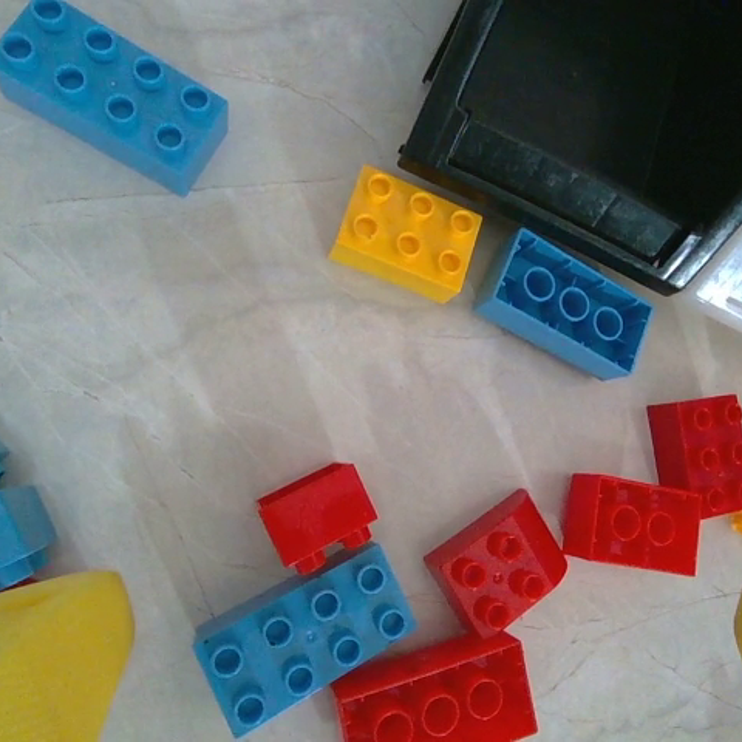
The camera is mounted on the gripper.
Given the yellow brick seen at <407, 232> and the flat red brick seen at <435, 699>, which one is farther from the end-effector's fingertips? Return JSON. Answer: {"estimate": "yellow brick"}
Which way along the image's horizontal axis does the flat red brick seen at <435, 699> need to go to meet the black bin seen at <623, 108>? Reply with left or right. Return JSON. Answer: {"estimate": "right"}
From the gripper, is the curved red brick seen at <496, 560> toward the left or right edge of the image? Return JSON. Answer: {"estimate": "right"}
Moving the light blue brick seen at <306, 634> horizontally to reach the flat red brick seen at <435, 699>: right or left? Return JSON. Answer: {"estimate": "right"}
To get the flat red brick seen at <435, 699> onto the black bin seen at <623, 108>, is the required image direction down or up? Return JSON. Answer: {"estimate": "up"}
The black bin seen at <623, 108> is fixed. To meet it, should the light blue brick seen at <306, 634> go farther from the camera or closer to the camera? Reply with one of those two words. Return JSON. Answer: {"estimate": "farther"}
